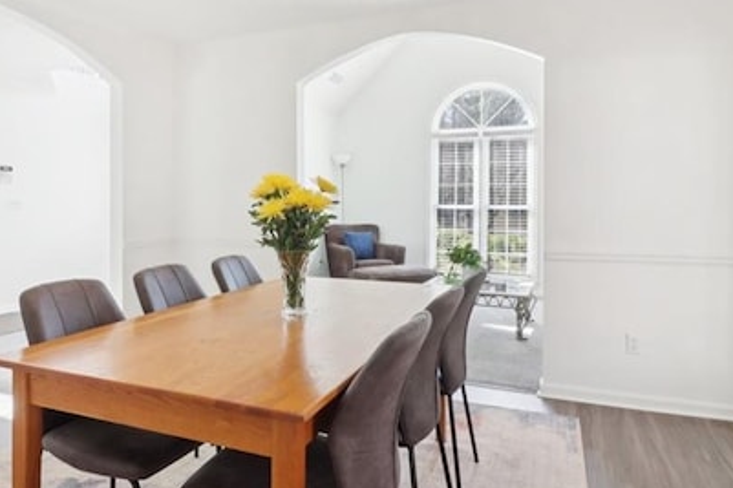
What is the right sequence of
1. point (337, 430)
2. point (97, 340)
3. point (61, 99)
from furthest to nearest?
point (61, 99), point (97, 340), point (337, 430)

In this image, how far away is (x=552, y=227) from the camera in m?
3.70

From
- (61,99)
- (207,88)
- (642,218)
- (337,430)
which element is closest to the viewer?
(337,430)

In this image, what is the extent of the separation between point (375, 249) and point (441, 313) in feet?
16.8

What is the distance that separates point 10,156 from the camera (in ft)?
18.2

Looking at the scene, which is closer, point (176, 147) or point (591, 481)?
point (591, 481)

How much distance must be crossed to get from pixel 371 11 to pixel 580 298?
2.31m

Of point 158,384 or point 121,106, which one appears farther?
point 121,106

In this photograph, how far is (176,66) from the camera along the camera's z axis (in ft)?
14.9

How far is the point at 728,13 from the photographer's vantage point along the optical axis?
3.34m

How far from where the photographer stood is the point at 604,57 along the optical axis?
3548mm

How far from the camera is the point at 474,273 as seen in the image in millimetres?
2439

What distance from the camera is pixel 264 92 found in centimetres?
436

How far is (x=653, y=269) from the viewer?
356 cm

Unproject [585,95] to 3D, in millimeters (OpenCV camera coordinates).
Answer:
(1306, -909, 3598)

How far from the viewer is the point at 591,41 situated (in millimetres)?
3560

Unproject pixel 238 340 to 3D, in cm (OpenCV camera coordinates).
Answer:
(-41, 31, 178)

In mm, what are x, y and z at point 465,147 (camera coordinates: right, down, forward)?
(1225, -1258, 7424)

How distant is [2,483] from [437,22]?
3.58m

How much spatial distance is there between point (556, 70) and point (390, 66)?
412 centimetres

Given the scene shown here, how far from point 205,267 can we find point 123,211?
85 cm

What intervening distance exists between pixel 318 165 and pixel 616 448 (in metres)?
4.93

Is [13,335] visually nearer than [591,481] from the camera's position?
No
